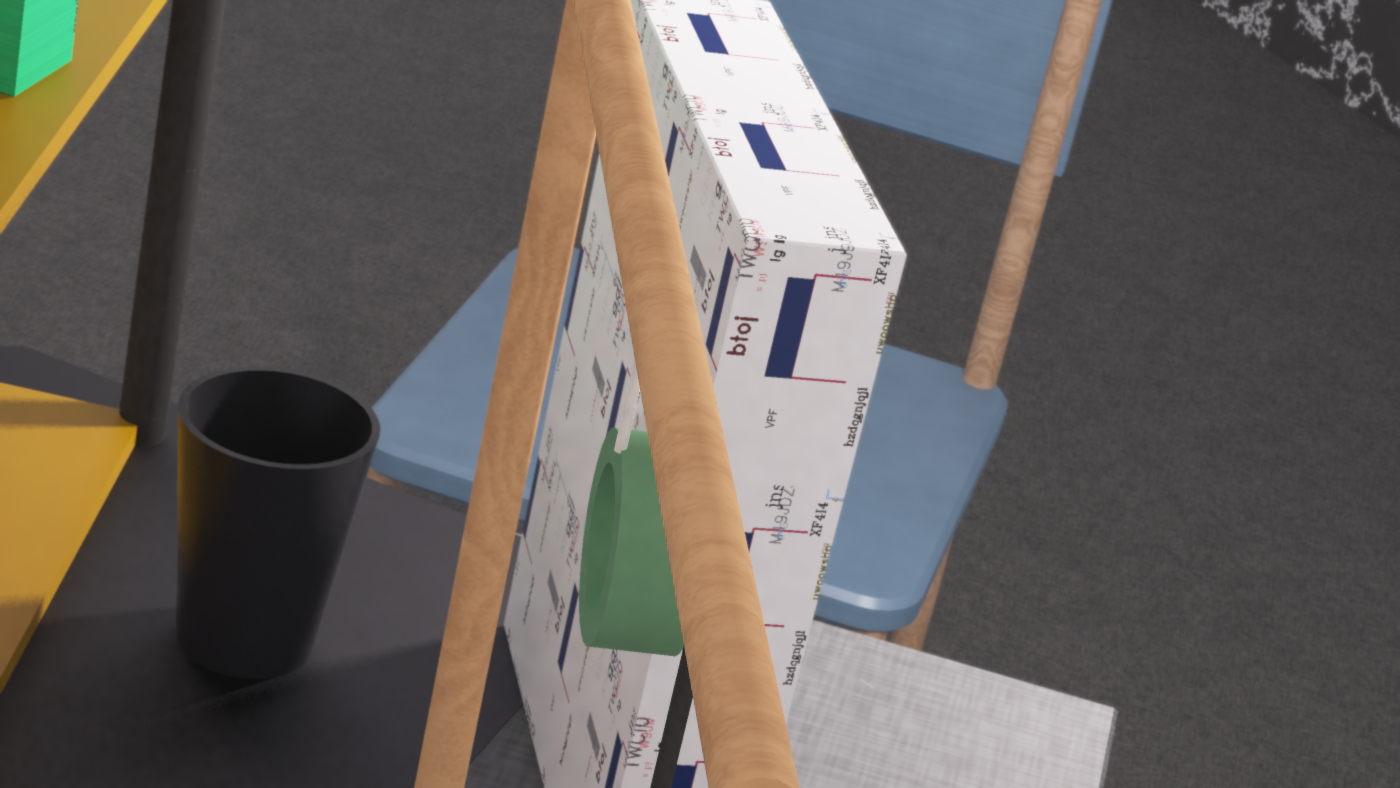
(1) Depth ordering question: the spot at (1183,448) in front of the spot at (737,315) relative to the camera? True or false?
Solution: false
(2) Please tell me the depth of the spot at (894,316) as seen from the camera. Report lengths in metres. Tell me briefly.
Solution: From the lens, the spot at (894,316) is about 3.75 meters away.
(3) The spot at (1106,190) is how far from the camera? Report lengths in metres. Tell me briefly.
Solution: The z-distance from the camera to the spot at (1106,190) is 4.23 meters.
